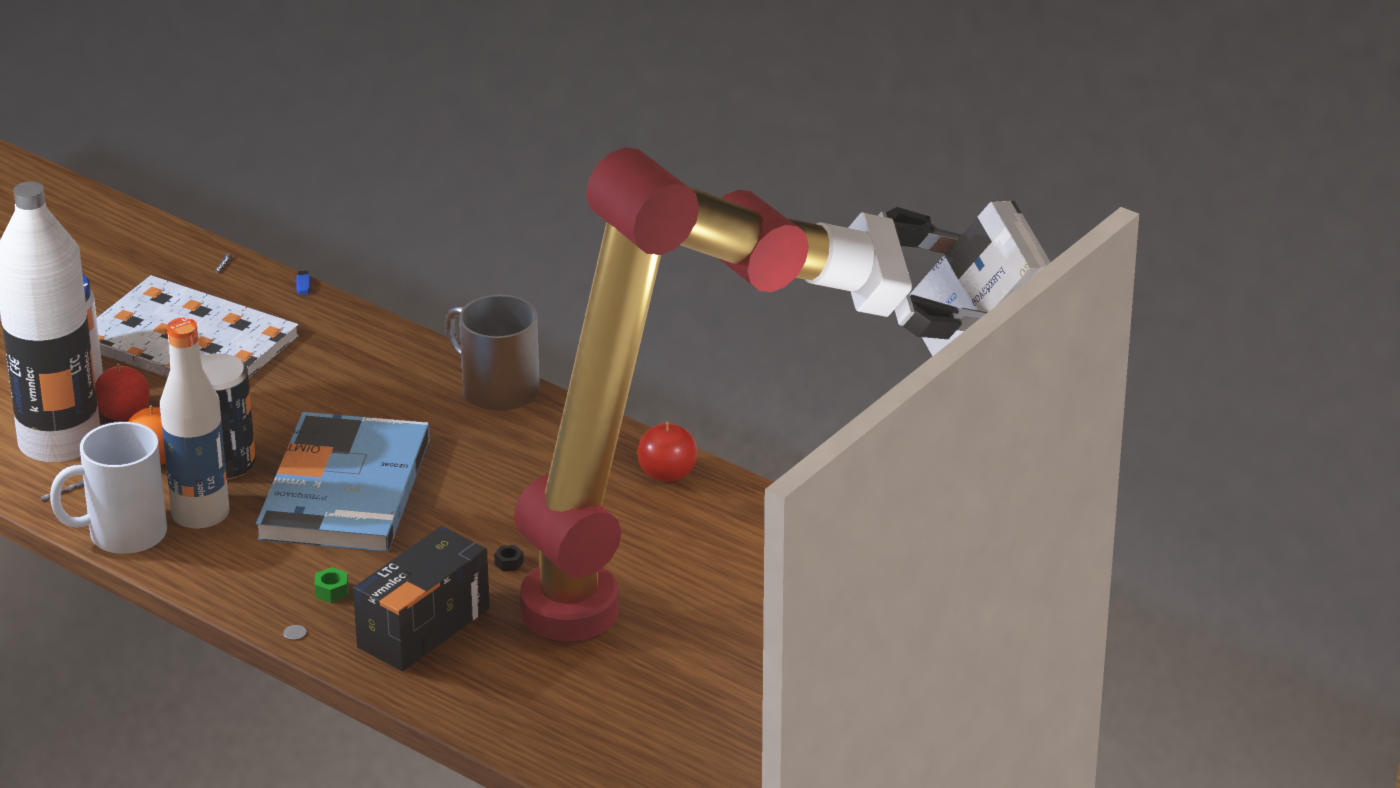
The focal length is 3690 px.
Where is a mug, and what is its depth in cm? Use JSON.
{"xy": [497, 351], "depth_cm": 393.0}
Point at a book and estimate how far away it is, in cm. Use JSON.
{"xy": [343, 482], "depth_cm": 383.1}
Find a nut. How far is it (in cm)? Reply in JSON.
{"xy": [508, 558], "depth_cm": 373.7}
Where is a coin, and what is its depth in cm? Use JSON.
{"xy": [294, 632], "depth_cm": 365.8}
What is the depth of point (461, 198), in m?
5.91
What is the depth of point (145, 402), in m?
3.94
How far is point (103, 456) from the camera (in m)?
3.78
